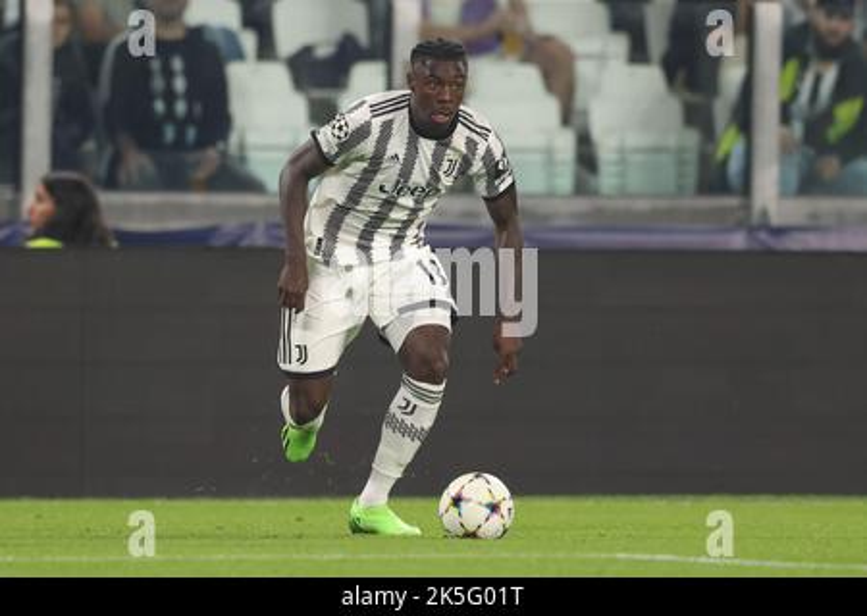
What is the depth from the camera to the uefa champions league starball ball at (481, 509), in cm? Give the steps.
Edge pixels: (437, 507), (515, 507)
Real size parallel to the image plane ≈ 31.2 cm
Size in the image = 515 - 437 = 78 px
Focal length ≈ 3250 px
Distance from the camera = focal length * real size / size in the image = 3250 * 31.2 / 78 = 1300.0 cm
